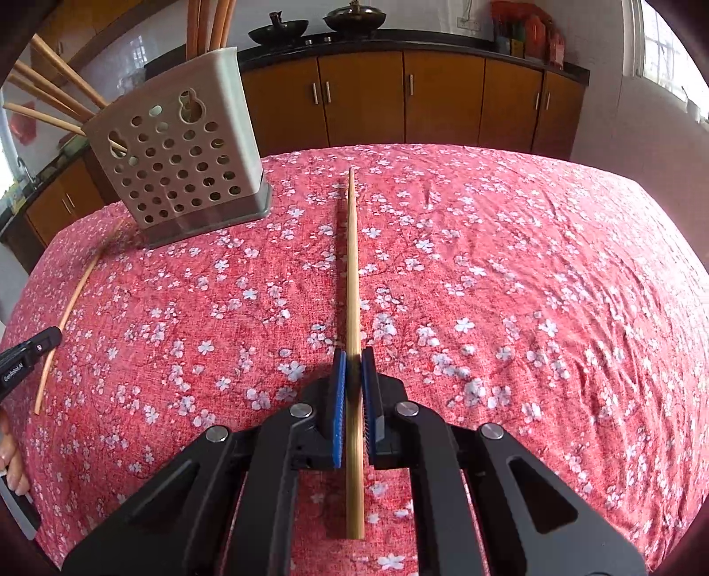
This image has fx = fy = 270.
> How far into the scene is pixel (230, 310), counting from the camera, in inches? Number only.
6.2
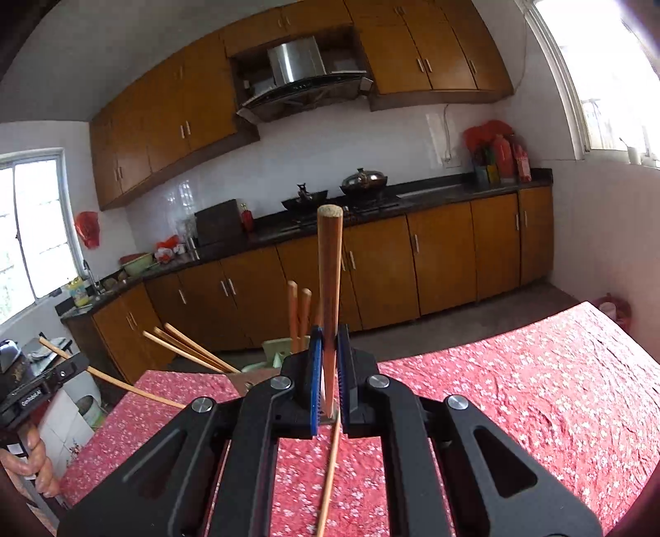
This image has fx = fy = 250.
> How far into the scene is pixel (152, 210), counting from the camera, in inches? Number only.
78.7
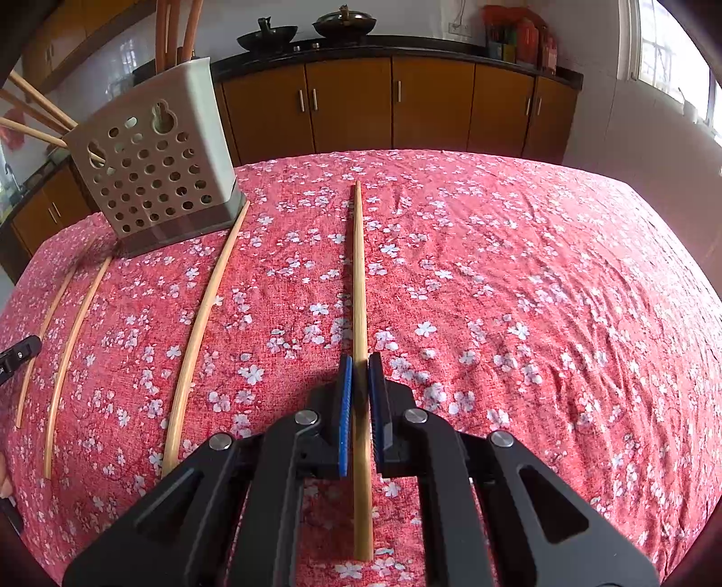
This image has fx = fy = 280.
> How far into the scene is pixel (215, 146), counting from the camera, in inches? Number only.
6.7
